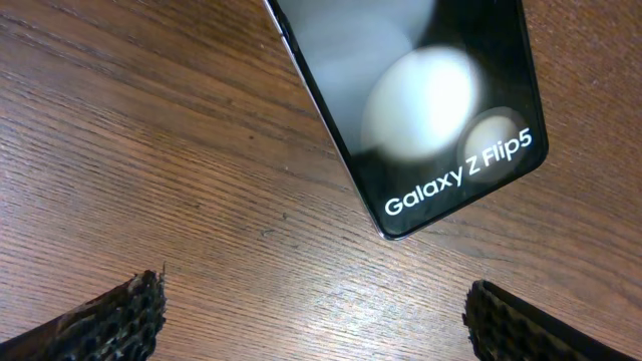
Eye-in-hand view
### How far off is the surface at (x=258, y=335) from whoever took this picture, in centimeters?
13.9 centimeters

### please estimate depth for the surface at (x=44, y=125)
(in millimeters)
99 millimeters

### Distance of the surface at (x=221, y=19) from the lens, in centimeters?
9.7 centimeters

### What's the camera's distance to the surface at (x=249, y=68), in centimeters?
10.3 centimeters

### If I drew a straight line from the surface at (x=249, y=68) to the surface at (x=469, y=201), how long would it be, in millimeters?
92 millimeters

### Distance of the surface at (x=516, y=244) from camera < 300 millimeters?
yes

